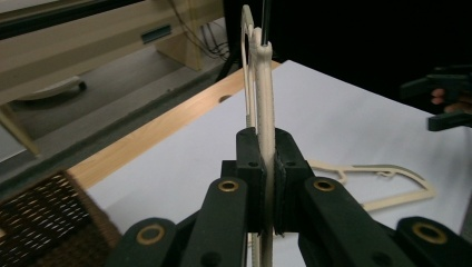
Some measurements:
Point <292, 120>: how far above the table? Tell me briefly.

Point <292, 120> is 0.0 cm above the table.

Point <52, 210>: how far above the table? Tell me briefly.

Measured up from the table, point <52, 210> is at 6.4 cm.

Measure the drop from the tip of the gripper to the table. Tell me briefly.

The fingertips are 28.0 cm off the table.

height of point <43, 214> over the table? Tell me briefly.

Measured up from the table, point <43, 214> is at 6.7 cm.

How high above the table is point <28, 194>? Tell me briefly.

Measured up from the table, point <28, 194> is at 11.0 cm.

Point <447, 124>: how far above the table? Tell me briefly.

Measured up from the table, point <447, 124> is at 14.4 cm.

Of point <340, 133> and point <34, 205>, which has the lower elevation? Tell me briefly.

Of point <340, 133> and point <34, 205>, point <340, 133> is lower.

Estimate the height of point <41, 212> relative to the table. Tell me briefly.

Point <41, 212> is 7.2 cm above the table.

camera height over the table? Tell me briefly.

The lens's height over the table is 36.6 cm.

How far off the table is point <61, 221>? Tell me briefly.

Relative to the table, the height of point <61, 221> is 3.5 cm.

